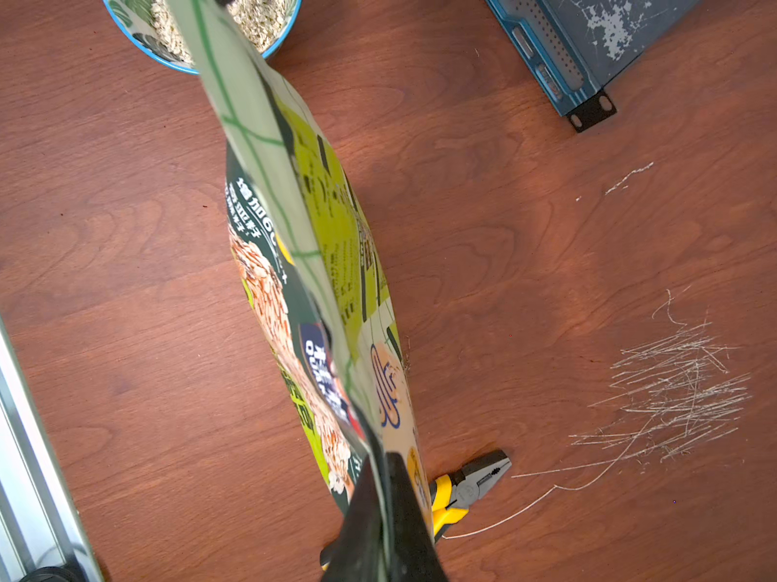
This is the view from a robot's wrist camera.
- Measure the gap from the fingertips to the bowl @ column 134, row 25.
- Approx. 27.6 cm
